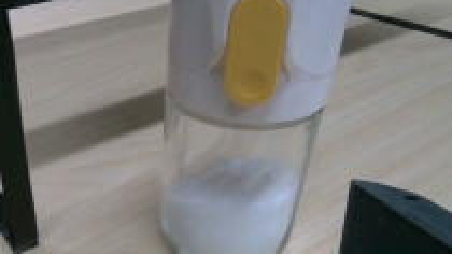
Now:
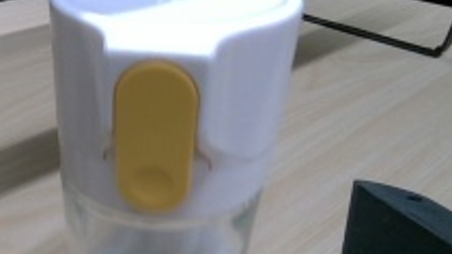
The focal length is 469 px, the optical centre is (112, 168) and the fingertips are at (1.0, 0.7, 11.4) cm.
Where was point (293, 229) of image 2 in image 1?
[342, 179]
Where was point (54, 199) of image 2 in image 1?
[136, 150]
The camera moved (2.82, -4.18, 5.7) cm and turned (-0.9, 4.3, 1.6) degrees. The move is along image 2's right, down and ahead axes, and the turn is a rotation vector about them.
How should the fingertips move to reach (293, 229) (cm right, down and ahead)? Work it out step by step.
Same point in image 1: (342, 179)
Lens distortion: small
Without the rotation = (342, 179) rotated by (0.9, -4.3, -1.6) degrees = (300, 166)
Parallax in y = 166 − 229 = -63 px
Pixels from centre = 166 − 168 = -2 px
Depth = (focal length × move down − pixels from centre × move ahead) ÷ parallax = (469 × (-4.18) − (-2) × 5.7) ÷ (-63) = (-1960.42 − (-11.4)) ÷ (-63) = -1949.02 ÷ (-63) = 30.9 cm
Right of the camera = (x − centre x) × depth ÷ focal length = (293 − 112) × 30.9 ÷ 469 = 11.9 cm
Down from the camera = (y − centre y) × depth ÷ focal length = (229 − 168) × 30.9 ÷ 469 = 4.0 cm
From the fingertips = (right, down, depth) − fingertips = (11.9, 4.0, 30.9) − (1.0, 0.7, 11.4) = (10.9, 3.3, 19.5) cm
Is that point where the fingertips would close? no
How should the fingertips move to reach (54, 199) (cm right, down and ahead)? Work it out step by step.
Same point in image 1: (136, 150)
Lens distortion: small
Without the rotation = (136, 150) rotated by (0.9, -4.3, -1.6) degrees = (100, 142)
Parallax in y = 142 − 199 = -57 px
Pixels from centre = 142 − 168 = -26 px
Depth = (focal length × move down − pixels from centre × move ahead) ÷ parallax = (469 × (-4.18) − (-26) × 5.7) ÷ (-57) = (-1960.42 − (-148.2)) ÷ (-57) = -1812.22 ÷ (-57) = 31.8 cm
Right of the camera = (x − centre x) × depth ÷ focal length = (54 − 112) × 31.8 ÷ 469 = -3.9 cm
Down from the camera = (y − centre y) × depth ÷ focal length = (199 − 168) × 31.8 ÷ 469 = 2.1 cm
From the fingertips = (right, down, depth) − fingertips = (-3.9, 2.1, 31.8) − (1.0, 0.7, 11.4) = (-4.9, 1.4, 20.4) cm
Is that point where the fingertips would close? no
